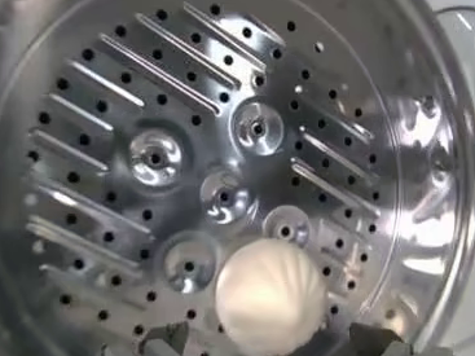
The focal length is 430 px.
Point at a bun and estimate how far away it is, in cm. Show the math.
Pixel: (272, 348)
Edges: (239, 250), (300, 346)
Size in the image = sqrt((300 - 239)**2 + (346 - 250)**2) = 114 px
True size ~ 7.0 cm
Distance from the camera = focal length * true size / size in the image = 430 * 7.0 / 114 = 26.4 cm
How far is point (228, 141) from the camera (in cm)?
28.1
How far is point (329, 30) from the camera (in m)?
0.300
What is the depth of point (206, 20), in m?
0.270
